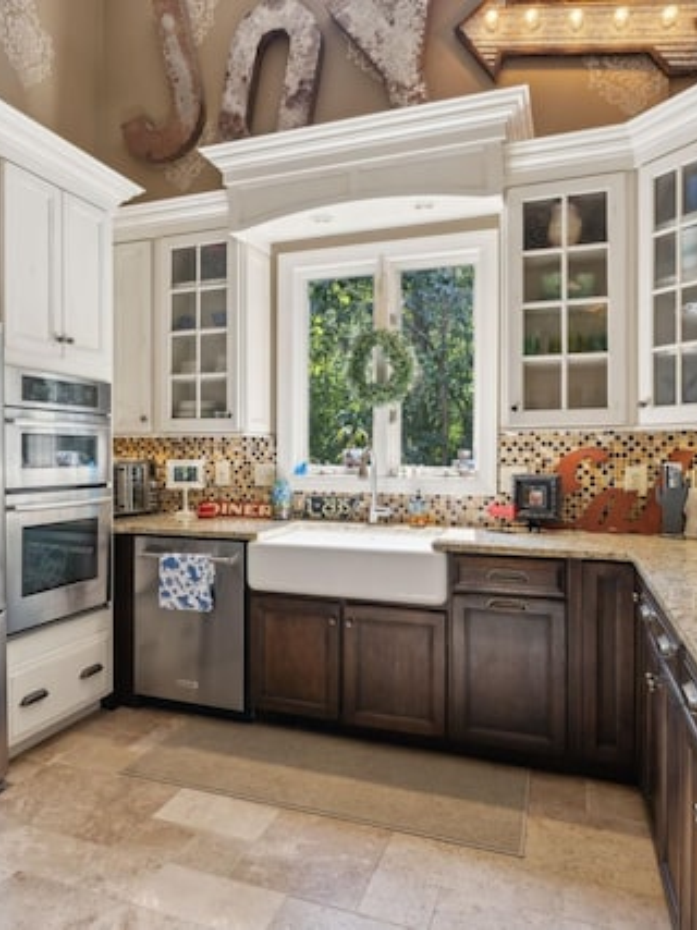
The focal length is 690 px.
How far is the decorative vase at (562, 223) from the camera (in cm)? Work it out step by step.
Edge pixels: (565, 200), (565, 245)
Real size ≈ 19.4 cm
Size in pixels = 245 - 200 = 45 px
Distance = focal length × real size / size in pixels = 690 × 19.4 / 45 = 297.5 cm
